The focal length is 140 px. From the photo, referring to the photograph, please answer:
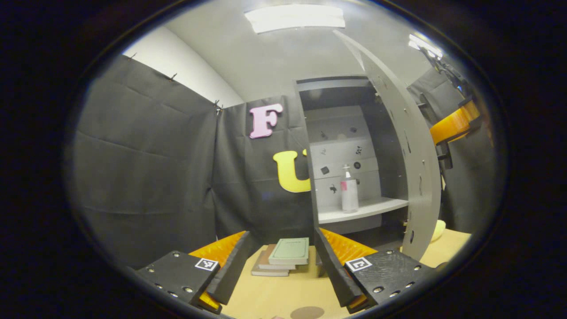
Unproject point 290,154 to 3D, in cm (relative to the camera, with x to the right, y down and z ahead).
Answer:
(5.7, -4.8, 99.1)

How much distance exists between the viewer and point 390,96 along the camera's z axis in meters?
0.365

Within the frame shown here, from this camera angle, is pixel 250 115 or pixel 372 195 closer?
pixel 372 195

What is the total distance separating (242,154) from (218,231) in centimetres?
75.9

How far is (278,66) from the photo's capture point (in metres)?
1.917

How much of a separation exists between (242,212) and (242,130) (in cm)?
76.6

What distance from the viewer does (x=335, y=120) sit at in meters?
0.779

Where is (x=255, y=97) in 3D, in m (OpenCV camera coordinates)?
(-0.590, -1.600, 2.834)

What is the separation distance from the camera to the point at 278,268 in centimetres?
47.6

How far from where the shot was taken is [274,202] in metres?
0.934

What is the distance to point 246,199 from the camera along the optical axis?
989mm

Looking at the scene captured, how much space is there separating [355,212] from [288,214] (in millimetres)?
529

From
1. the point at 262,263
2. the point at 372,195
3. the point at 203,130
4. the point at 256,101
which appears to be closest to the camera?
the point at 262,263

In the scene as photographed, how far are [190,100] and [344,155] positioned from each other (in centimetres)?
130.1

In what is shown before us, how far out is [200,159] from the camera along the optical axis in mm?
989

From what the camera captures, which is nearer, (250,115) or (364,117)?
(364,117)

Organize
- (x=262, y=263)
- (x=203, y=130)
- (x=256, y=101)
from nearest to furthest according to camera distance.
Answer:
(x=262, y=263) → (x=203, y=130) → (x=256, y=101)

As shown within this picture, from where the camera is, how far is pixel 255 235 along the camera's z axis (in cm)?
90.2

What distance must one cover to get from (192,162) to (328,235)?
1061 mm

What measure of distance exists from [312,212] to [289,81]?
256.9 centimetres

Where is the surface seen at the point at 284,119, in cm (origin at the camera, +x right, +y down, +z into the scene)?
(1.9, -38.6, 112.9)

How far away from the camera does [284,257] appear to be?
0.518 metres

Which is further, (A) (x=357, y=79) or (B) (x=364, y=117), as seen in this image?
(B) (x=364, y=117)
